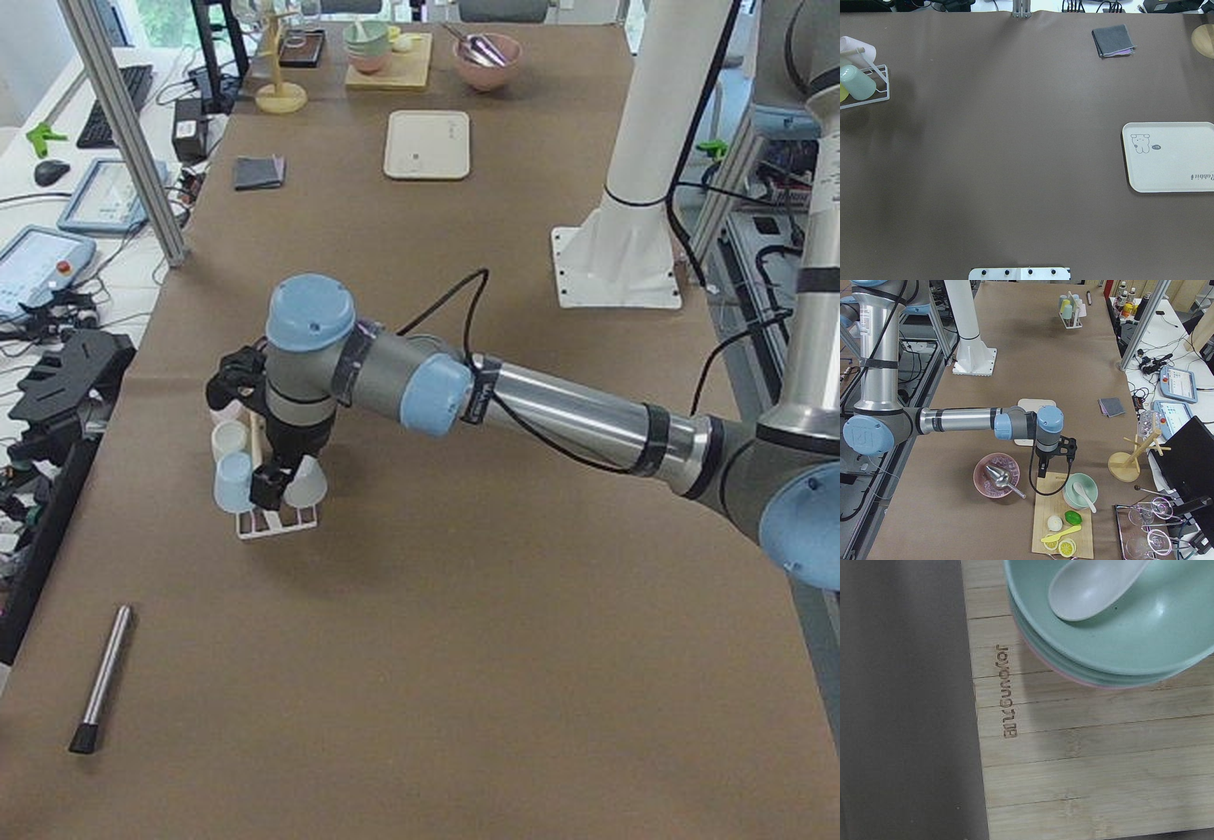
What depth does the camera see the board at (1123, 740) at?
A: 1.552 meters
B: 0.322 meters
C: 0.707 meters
B: 0.322 meters
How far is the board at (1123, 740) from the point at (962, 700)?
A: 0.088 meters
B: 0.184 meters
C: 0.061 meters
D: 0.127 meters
D: 0.127 meters
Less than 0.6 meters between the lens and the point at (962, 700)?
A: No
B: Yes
B: Yes
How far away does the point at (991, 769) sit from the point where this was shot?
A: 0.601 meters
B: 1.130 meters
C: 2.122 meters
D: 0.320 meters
D: 0.320 meters
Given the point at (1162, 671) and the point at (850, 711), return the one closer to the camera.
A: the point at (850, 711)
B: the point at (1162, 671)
B: the point at (1162, 671)
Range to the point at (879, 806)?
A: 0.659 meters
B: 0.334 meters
B: 0.334 meters
